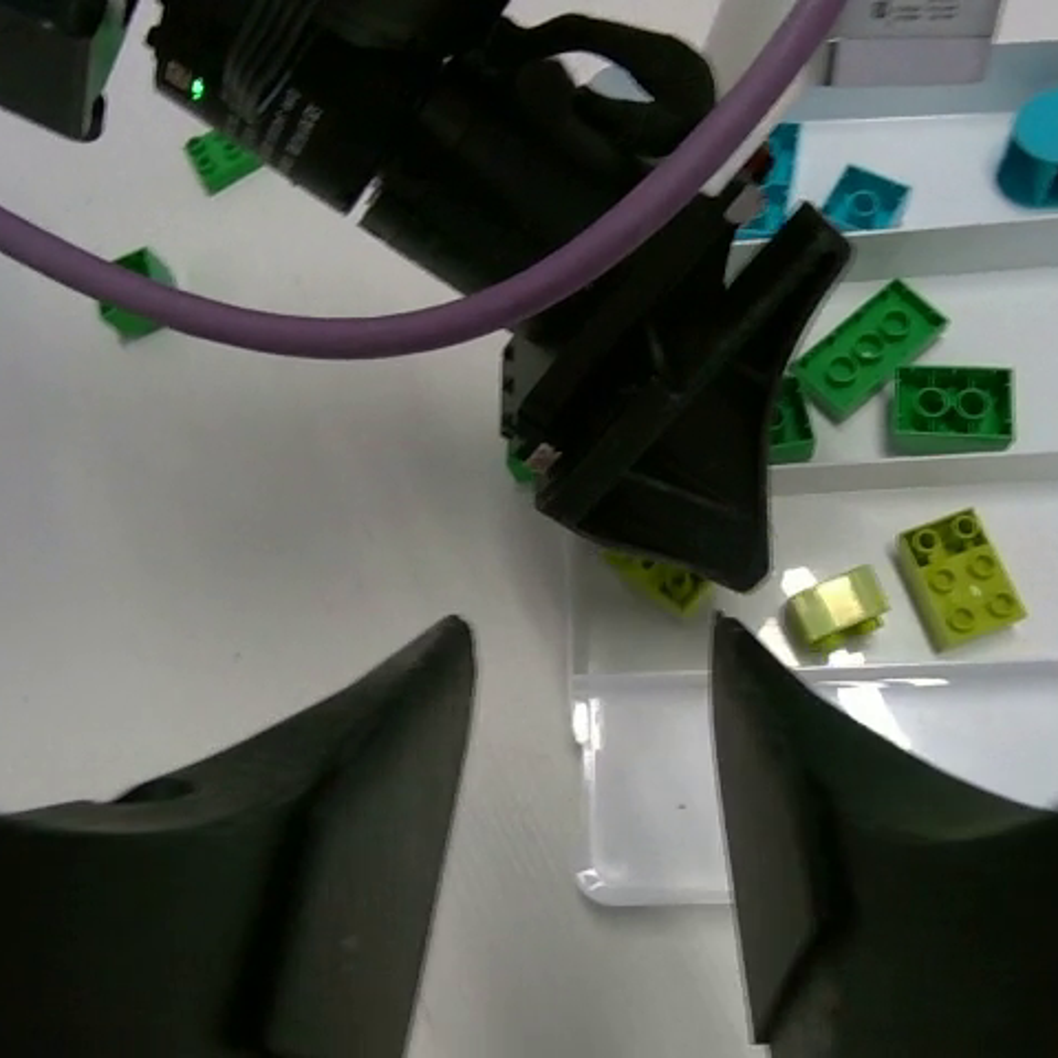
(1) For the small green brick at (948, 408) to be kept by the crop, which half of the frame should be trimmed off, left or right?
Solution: left
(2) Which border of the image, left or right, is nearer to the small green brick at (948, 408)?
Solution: right
